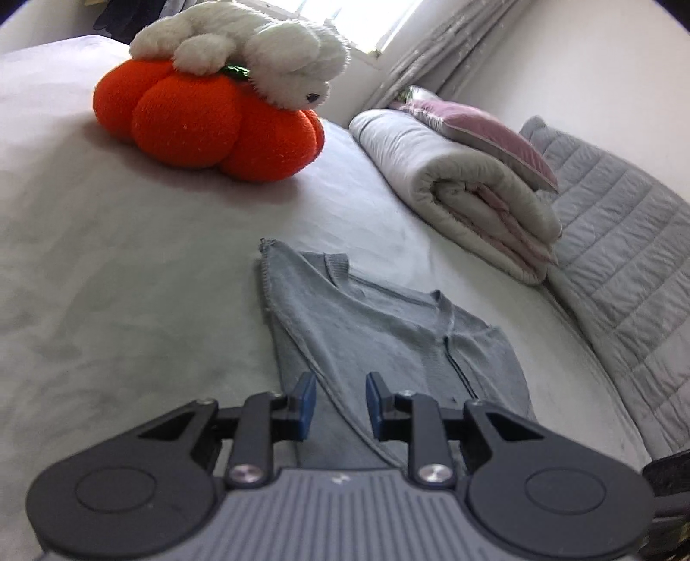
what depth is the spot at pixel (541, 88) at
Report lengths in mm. 1164 millimeters
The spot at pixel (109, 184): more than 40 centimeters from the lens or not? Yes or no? no
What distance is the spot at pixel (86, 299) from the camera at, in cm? 16.0 centimeters
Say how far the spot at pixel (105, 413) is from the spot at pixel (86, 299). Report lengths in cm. 7.8 centimeters
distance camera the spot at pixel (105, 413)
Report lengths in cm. 12.8 centimeters
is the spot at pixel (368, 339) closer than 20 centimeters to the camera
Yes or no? no
